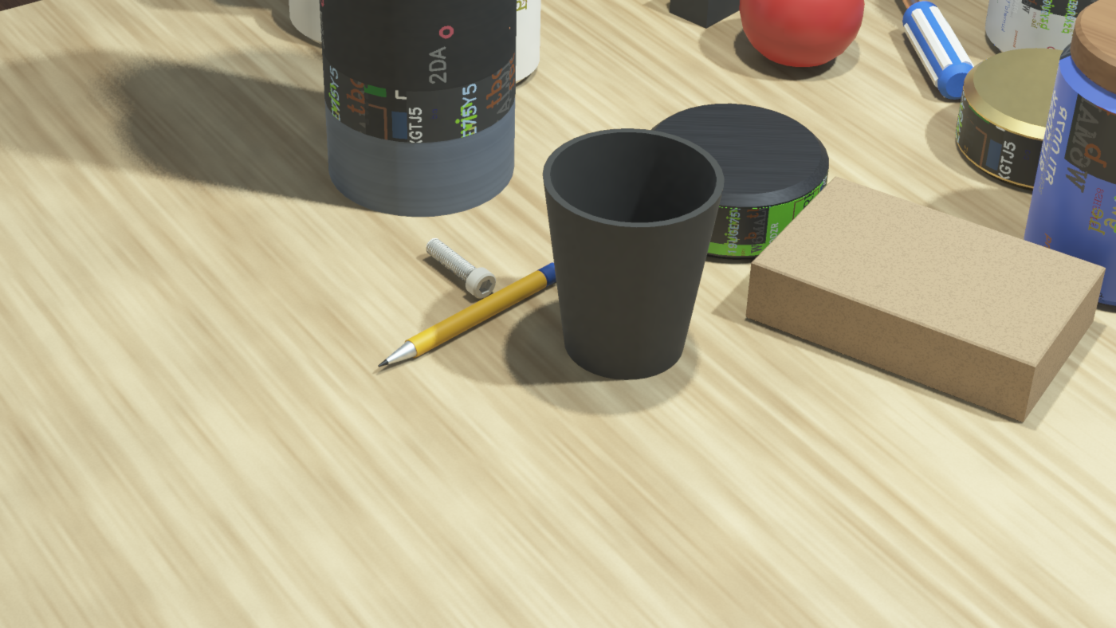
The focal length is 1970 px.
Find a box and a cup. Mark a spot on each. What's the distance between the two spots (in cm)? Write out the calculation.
Box: at (925, 296), depth ≈ 81.1 cm
Cup: at (629, 264), depth ≈ 76.5 cm
Gap across the image ≈ 12.4 cm
Depth gap = 81.1 - 76.5 = 4.6 cm
Total distance = √(gap across the image² + depth gap²) = √(12.4² + 4.6²) = 13.2 cm
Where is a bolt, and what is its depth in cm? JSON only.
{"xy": [462, 268], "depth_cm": 85.4}
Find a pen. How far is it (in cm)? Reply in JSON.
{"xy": [473, 315], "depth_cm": 83.1}
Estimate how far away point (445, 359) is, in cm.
81.7
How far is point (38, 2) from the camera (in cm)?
105.5
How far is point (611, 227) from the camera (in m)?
0.75
